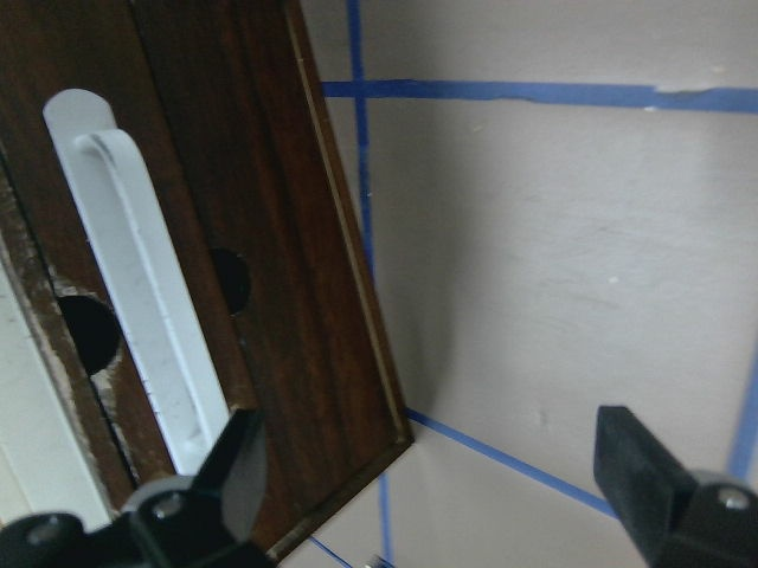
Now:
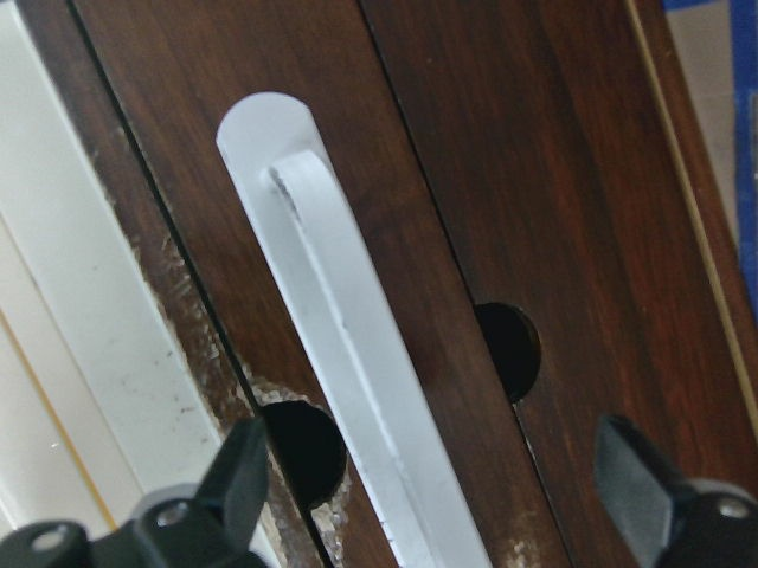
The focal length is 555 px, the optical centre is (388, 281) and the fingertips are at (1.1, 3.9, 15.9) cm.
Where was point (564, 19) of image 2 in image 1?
[268, 87]
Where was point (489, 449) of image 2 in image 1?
[217, 341]
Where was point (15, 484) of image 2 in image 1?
out of view
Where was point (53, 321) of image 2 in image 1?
out of view
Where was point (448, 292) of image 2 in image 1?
[193, 237]
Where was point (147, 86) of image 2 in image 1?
out of view
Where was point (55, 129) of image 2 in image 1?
out of view
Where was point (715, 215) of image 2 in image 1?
[351, 216]
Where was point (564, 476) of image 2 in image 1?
[264, 363]
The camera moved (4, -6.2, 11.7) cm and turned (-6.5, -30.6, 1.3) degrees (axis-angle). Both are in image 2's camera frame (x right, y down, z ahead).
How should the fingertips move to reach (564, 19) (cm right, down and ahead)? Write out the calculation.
In image 1: (268, 87)
Lens distortion: small, but the point shifts too little to triangulate reliably
Depth ~ 19.6 cm
Right of the camera = (x - centre x) * depth / focal length = (564 - 388) * 19.6 / 555 = 6.2 cm
Down from the camera = (y - centre y) * depth / focal length = (19 - 281) * 19.6 / 555 = -9.3 cm
From the fingertips = (right, down, depth) - fingertips = (6.2, -9.3, 19.6) - (1.1, 3.9, 15.9) = (5.1, -13.2, 3.7) cm
Is that point where the fingertips would close? no
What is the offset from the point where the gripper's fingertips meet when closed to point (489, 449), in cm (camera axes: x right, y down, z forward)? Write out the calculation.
In image 1: (217, 341)
Lens distortion: small
With the camera's turn undone = (217, 341) rotated by (6.5, 30.6, -1.3) degrees = (522, 276)
Parallax in y = 276 - 449 = -173 px
Pixels from centre = 276 - 281 = -5 px
Depth = (focal length * move down - pixels from centre * move ahead) / parallax = (555 * (-6.2) - (-5) * 11.7) / (-173) = (-3441 - (-58.5)) / (-173) = -3382.5 / (-173) = 19.6 cm
Right of the camera = (x - centre x) * depth / focal length = (489 - 388) * 19.6 / 555 = 3.6 cm
Down from the camera = (y - centre y) * depth / focal length = (449 - 281) * 19.6 / 555 = 5.9 cm
From the fingertips = (right, down, depth) - fingertips = (3.6, 5.9, 19.6) - (1.1, 3.9, 15.9) = (2.5, 2.0, 3.7) cm
Is that point where the fingertips would close? no
